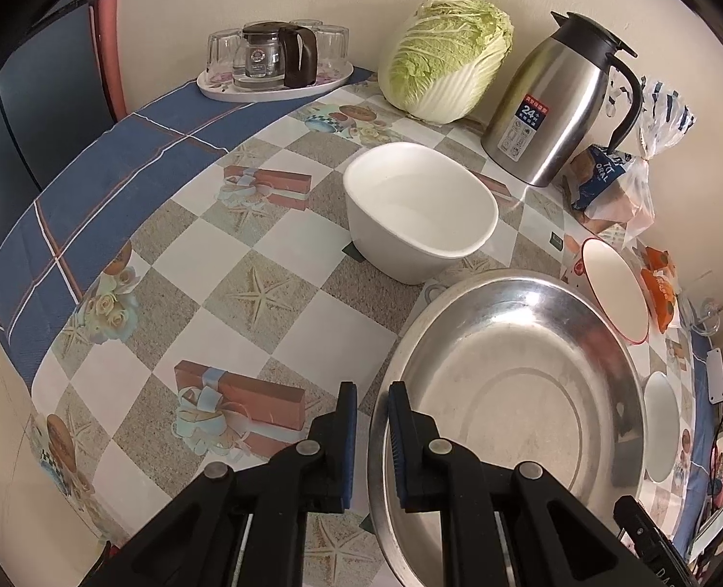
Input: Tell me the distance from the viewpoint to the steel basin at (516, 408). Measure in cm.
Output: 16.6 cm.
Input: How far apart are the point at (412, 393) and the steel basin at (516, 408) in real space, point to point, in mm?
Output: Approximately 78 mm.
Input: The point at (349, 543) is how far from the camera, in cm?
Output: Roughly 13.6 cm from the viewpoint.
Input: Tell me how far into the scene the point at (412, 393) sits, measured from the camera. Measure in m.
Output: 0.153 m or so.
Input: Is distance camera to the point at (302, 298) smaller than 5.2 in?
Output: No
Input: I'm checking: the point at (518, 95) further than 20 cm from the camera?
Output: Yes
